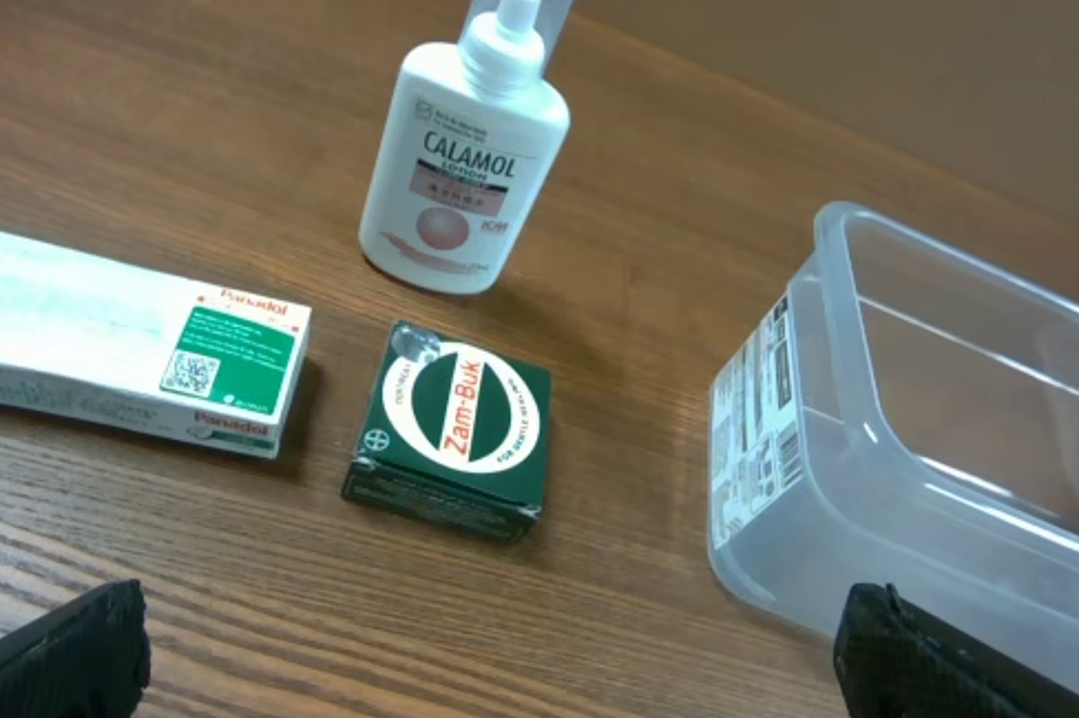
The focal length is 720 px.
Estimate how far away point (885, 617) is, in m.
0.084
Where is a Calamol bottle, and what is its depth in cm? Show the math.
Location: (478, 118)
Edge pixels: (393, 105), (558, 147)
Apparent size = √((558 − 393)² + (147 − 105)²) = 170 px
Real size ≈ 6.0 cm
Distance = focal length × real size ÷ apparent size = 720 × 6.0 ÷ 170 = 25.4 cm
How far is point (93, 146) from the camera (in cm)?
30.0
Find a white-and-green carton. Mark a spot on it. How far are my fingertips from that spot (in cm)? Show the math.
Where the fingertips would meet: pixel (489, 619), depth ≈ 9.5 cm
White-and-green carton: pixel (12, 321), depth ≈ 20.8 cm
Ahead = object depth − fingertip depth = 20.8 − 9.5 = 11.3 cm
Right of the fingertips ≈ -14.0 cm
Down from the fingertips ≈ -4.7 cm
Total distance = √(ahead² + right² + down²) = √(11.3² + (-14.0)² + (-4.7)²) = 18.6 cm
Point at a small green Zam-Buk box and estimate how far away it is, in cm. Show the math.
Location: (454, 442)
Edge pixels: (369, 408), (545, 461)
Apparent size = √((545 − 369)² + (461 − 408)²) = 184 px
Real size ≈ 6.0 cm
Distance = focal length × real size ÷ apparent size = 720 × 6.0 ÷ 184 = 23.5 cm
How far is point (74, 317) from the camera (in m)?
0.214
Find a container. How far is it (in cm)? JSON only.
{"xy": [949, 418], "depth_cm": 32.5}
